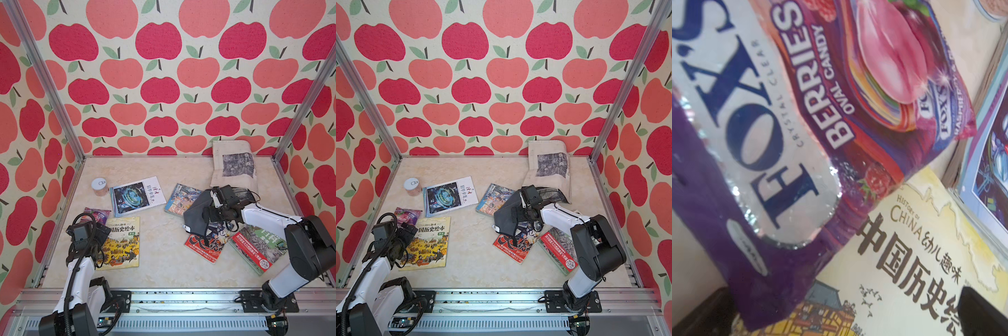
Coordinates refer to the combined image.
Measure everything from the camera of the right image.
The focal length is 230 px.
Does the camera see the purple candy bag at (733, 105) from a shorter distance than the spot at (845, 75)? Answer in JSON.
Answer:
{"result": true}
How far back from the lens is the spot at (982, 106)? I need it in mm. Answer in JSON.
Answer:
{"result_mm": 185}
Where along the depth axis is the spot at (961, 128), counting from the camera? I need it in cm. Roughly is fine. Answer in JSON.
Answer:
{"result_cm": 13}
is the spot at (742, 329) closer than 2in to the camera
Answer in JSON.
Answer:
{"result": false}
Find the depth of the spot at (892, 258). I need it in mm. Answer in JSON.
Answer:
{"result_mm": 144}
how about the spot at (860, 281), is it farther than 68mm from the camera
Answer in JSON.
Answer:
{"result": true}
